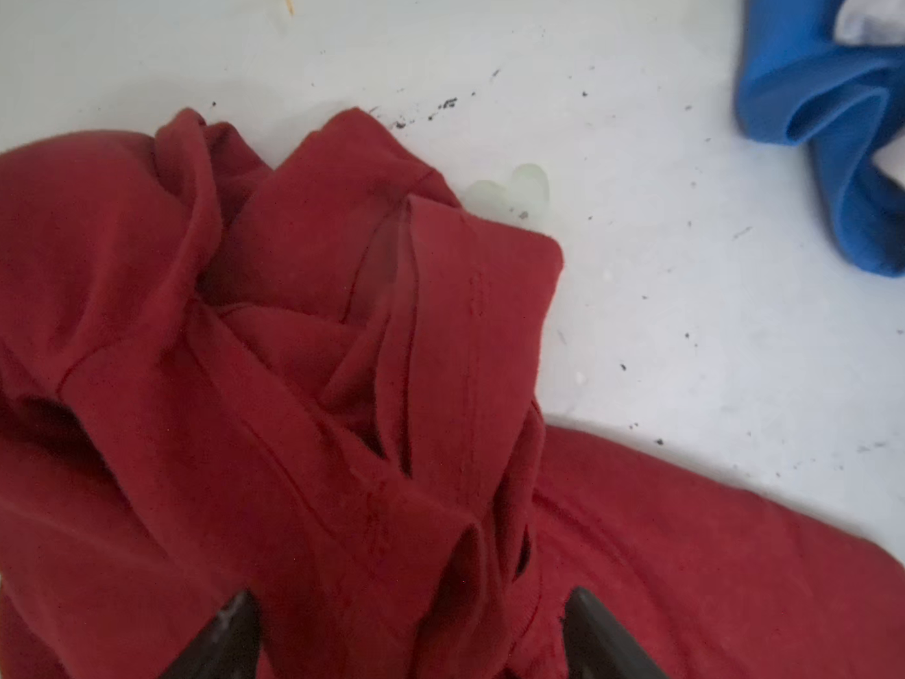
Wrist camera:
Robot gripper question: is the red cloth at column 202, row 361 within 6.8 inches of the fingertips in a straight line?
(a) No
(b) Yes
Answer: (b)
Horizontal direction for moving the white fabric at column 880, row 18 to the red cloth at column 202, row 361? (left/right)
(a) left
(b) right
Answer: (a)
Which direction in the image, down or up, should the red cloth at column 202, row 361 be moved toward the white fabric at column 880, row 18?
(a) down
(b) up
Answer: (b)
